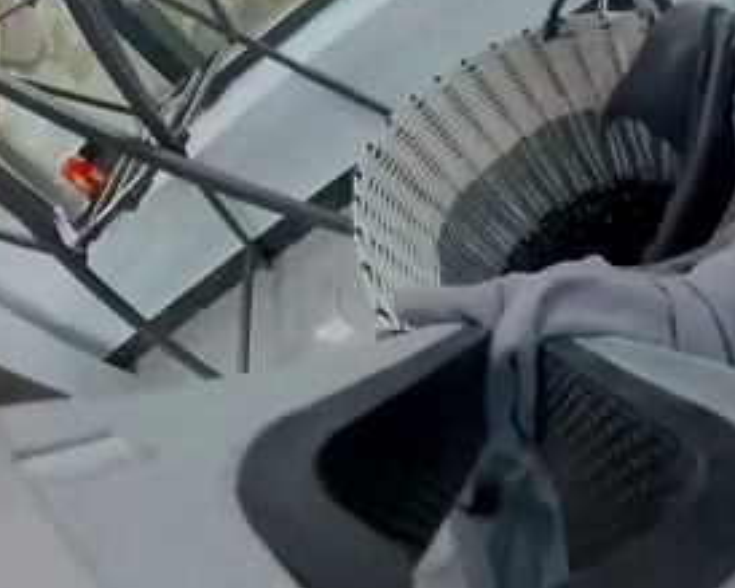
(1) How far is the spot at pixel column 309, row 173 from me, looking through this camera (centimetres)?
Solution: about 105.4 cm
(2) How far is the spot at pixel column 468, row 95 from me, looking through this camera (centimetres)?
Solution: about 41.8 cm
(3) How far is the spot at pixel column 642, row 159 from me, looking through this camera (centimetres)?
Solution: about 43.0 cm
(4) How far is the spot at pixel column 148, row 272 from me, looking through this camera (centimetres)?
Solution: about 126.9 cm
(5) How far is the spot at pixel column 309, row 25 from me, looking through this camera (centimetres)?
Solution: about 93.3 cm
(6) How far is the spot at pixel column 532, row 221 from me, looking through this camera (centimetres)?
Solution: about 56.1 cm
